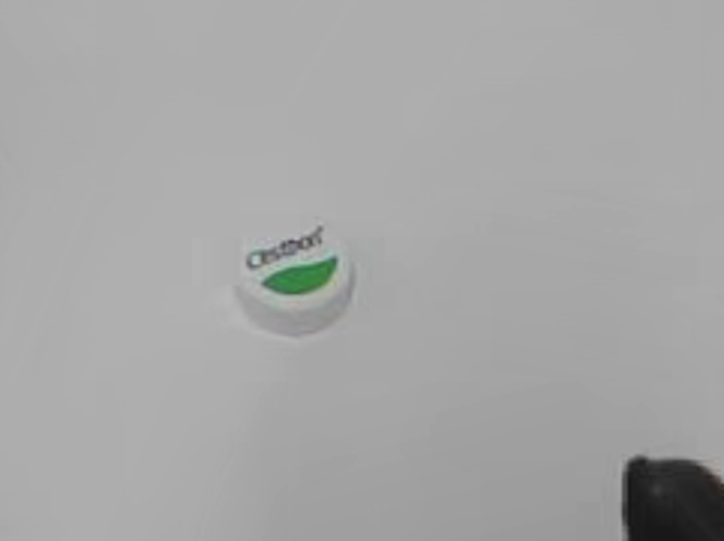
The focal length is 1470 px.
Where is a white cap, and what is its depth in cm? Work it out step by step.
Location: (298, 272)
Endpoints: (238, 279), (352, 279)
Size in pixels = 352 − 238 = 114 px
Actual size ≈ 2.9 cm
Depth = focal length × actual size ÷ size in pixels = 1470 × 2.9 ÷ 114 = 37.4 cm
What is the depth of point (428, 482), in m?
0.363
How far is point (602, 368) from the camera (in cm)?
38.2
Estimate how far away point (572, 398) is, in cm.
37.7
